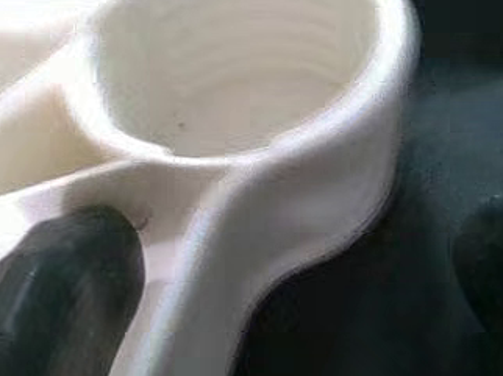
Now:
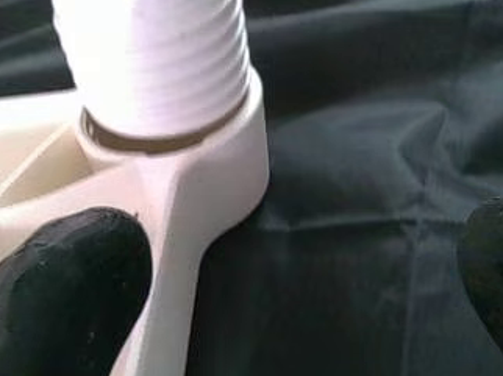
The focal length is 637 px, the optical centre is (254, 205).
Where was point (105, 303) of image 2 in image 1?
on the gripper
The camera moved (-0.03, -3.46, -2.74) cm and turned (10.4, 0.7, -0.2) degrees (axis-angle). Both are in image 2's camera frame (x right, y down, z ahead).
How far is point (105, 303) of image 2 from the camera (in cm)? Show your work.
Match in image 1: it moves with the camera, so can't triangulate
Depth by eye ≈ 8.2 cm
